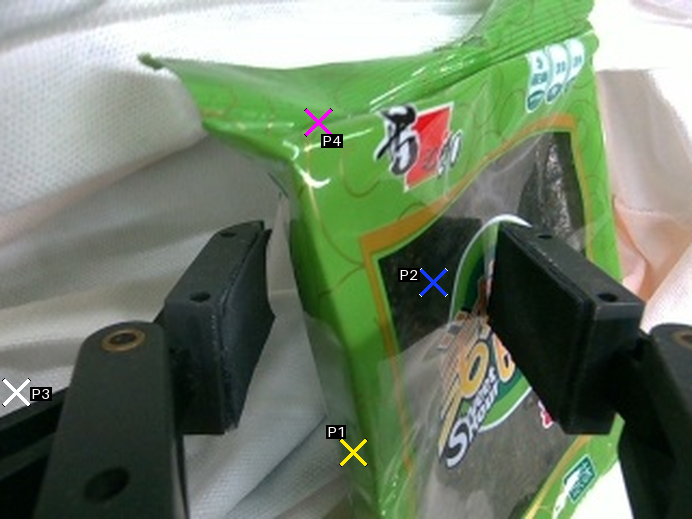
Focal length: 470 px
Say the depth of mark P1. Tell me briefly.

Mark P1 sits about 3.3in away.

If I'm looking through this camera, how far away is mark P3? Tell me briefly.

Close to 3.5in.

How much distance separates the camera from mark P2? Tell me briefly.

Depth: 3.4in.

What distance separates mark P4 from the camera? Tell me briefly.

About 2.6in from the camera.

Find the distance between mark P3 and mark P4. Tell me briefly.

My estimate is 3.0in.

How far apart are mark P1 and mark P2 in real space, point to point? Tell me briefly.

The distance is about 1.3in.

